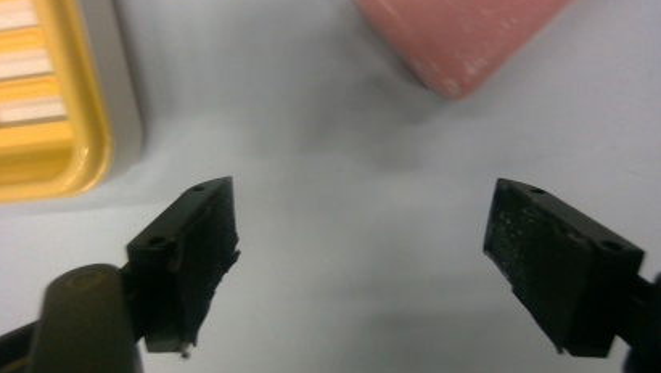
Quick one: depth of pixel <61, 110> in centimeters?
13.4 cm
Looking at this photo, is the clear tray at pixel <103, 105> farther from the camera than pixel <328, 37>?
Not in this picture
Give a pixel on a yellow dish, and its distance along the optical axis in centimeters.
<41, 105>, 13.4 cm
